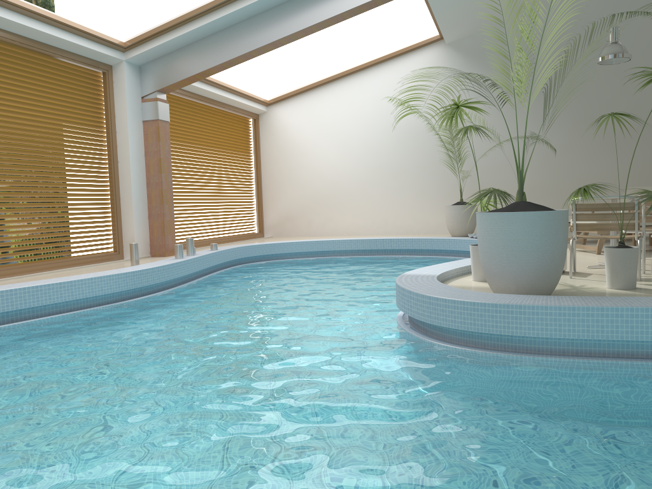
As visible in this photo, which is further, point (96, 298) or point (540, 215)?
point (96, 298)

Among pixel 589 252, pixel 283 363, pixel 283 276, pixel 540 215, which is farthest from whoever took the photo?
pixel 283 276

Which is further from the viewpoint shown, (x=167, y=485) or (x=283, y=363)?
(x=283, y=363)

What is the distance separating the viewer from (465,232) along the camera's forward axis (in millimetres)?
11369

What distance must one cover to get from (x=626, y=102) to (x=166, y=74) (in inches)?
349

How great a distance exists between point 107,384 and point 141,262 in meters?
5.31

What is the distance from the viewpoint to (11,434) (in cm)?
259

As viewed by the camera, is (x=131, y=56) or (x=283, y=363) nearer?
(x=283, y=363)

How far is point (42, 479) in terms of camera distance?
2.14m

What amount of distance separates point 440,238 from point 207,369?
7174 millimetres

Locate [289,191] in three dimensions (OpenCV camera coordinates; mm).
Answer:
(-887, -1273, 13685)

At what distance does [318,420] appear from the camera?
2.63m

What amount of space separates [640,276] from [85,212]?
7290mm

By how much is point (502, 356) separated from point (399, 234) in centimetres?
941

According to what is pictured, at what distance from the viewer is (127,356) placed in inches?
154

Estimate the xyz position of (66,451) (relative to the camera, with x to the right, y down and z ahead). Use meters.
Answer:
(-1.10, 0.87, 2.39)

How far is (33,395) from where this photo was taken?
3.15 metres

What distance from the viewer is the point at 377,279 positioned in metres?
7.39

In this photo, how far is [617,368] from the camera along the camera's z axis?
3.25 m

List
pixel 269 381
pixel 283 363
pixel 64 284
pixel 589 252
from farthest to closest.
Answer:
1. pixel 589 252
2. pixel 64 284
3. pixel 283 363
4. pixel 269 381

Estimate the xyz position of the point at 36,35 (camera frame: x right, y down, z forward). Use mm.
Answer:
(-3689, -2666, 7198)

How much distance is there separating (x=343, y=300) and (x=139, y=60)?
5482mm

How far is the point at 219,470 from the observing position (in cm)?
216
